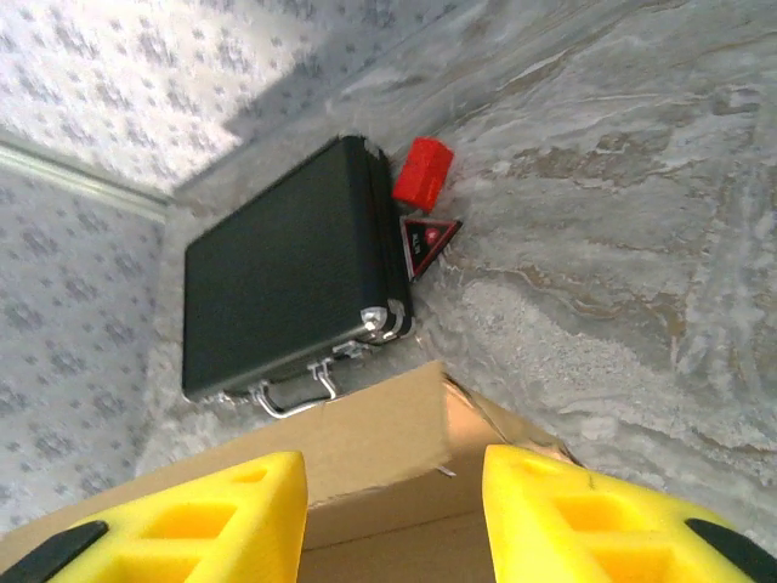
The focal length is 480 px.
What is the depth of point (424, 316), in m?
0.428
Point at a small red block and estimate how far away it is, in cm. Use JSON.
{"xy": [425, 170], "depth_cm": 42.8}
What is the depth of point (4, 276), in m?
0.659
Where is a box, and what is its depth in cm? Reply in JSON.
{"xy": [392, 452], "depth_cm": 13.2}
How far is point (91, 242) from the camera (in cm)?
76.2
